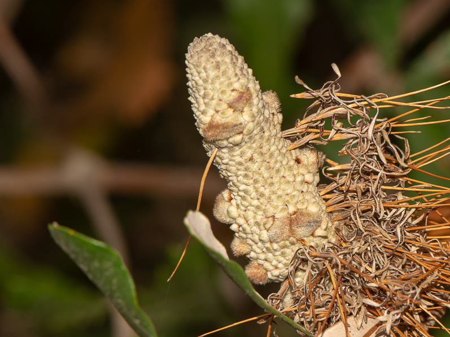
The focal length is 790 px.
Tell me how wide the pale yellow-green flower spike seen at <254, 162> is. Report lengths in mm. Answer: Approximately 24 millimetres.
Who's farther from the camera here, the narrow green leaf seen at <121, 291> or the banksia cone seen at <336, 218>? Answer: The banksia cone sits farther back.
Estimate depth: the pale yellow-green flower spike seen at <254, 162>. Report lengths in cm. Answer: Its depth is about 20.0 centimetres.
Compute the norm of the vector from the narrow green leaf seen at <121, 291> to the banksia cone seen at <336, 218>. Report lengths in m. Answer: Just about 0.067 metres.
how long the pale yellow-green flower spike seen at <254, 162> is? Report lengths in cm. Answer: Roughly 6.6 centimetres at its longest.
